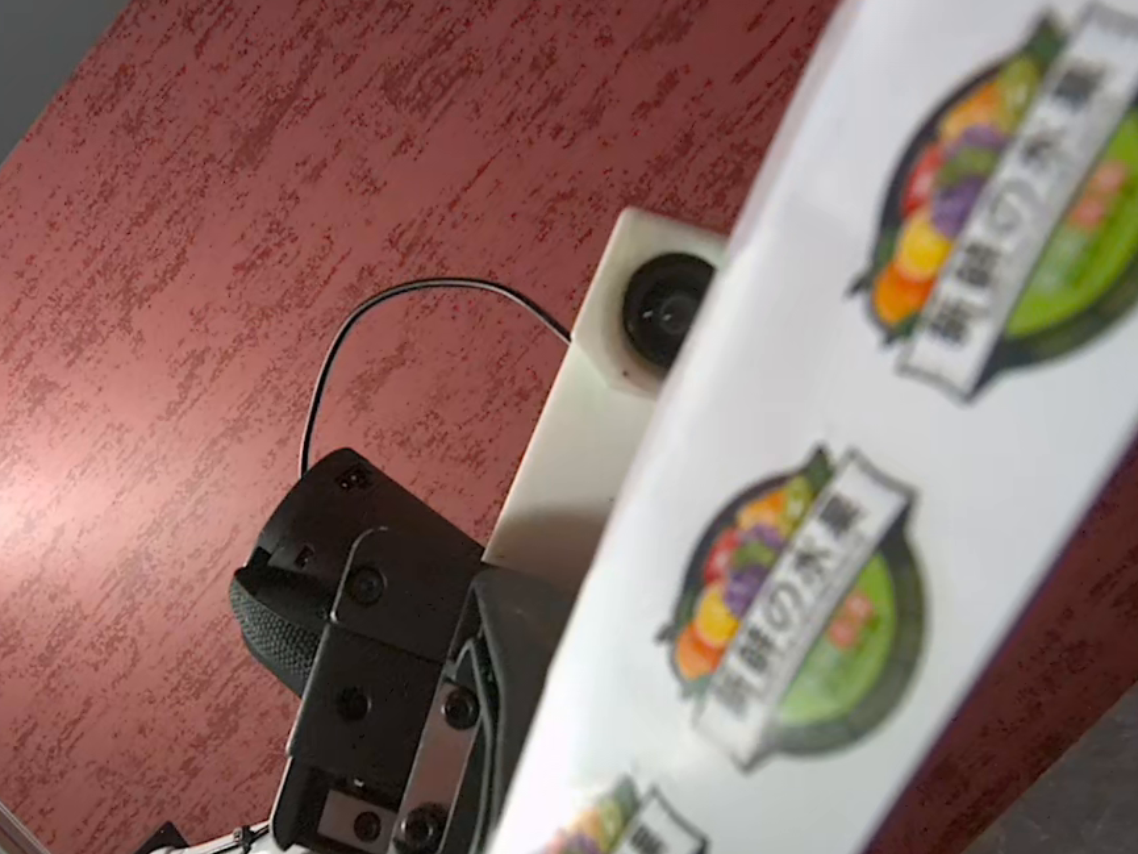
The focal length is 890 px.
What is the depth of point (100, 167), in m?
0.744
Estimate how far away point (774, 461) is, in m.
0.066
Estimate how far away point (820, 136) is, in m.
0.064
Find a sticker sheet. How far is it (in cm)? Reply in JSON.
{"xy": [1064, 108], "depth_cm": 5.6}
